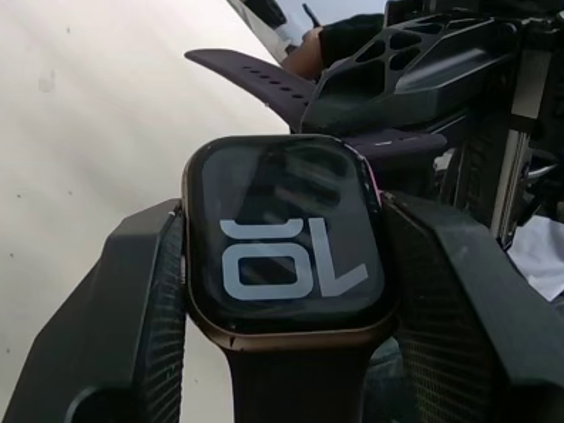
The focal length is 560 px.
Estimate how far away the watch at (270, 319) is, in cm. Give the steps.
Physical size ≈ 3.0 cm
Edge pixels: (193, 321), (394, 317)
Apparent size = √((394 - 193)² + (321 - 317)²) = 201 px
Distance = focal length × physical size / apparent size = 560 × 3.0 / 201 = 8.4 cm
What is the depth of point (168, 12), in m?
0.429
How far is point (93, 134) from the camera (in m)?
0.265
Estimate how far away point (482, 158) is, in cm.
14.7
